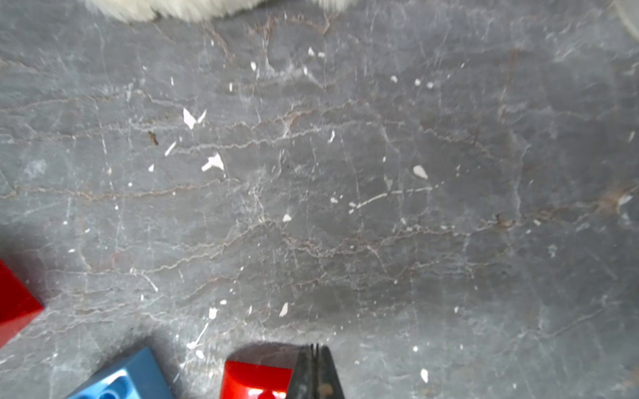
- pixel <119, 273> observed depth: 13 centimeters
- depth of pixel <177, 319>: 13 centimeters
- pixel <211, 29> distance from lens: 14 centimeters
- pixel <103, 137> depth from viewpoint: 13 centimeters
